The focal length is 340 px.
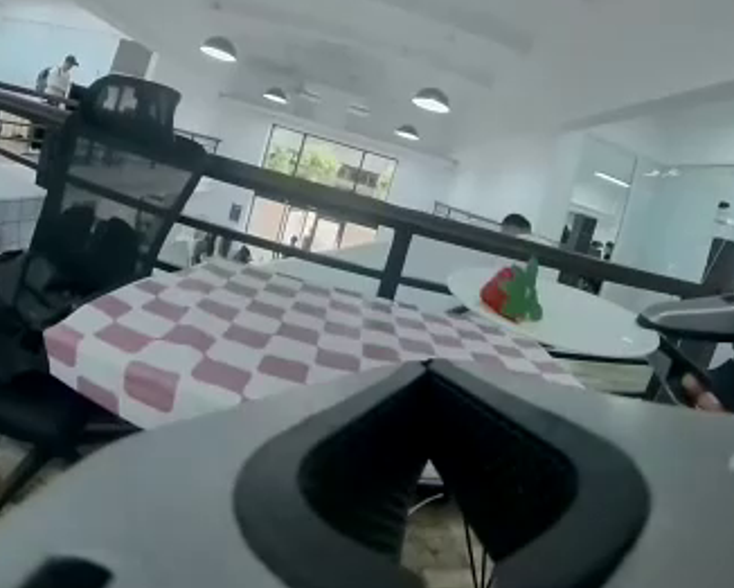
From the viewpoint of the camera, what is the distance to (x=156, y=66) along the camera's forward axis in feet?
17.407

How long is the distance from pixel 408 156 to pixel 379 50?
2234 millimetres

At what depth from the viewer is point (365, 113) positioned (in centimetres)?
598.0

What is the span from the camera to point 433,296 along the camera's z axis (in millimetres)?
1289

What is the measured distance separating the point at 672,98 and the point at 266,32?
6030mm

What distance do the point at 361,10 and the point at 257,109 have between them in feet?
11.190

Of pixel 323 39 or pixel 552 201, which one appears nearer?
pixel 552 201

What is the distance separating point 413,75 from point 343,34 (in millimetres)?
1429

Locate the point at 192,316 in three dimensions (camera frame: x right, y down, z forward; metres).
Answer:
(-0.367, 0.058, 0.709)

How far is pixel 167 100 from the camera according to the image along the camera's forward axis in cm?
85.8

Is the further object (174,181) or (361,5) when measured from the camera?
(361,5)

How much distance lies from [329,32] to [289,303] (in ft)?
18.068

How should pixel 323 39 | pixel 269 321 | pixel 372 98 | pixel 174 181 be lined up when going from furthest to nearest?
pixel 372 98 → pixel 323 39 → pixel 174 181 → pixel 269 321

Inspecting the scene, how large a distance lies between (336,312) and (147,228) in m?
0.634

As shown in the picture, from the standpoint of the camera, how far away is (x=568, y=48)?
2.763 m

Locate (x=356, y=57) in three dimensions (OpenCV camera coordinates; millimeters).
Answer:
(-280, -4017, 4929)

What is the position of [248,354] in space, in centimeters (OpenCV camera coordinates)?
(-22.2, 11.9, 65.4)

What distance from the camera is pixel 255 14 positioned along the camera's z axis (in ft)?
14.225

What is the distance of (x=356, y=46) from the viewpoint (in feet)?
15.184

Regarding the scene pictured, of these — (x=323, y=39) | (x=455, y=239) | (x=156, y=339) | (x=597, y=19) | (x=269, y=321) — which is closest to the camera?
(x=156, y=339)

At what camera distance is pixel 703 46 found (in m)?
1.172

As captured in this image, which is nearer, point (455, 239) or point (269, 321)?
point (269, 321)

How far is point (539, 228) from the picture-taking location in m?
3.649
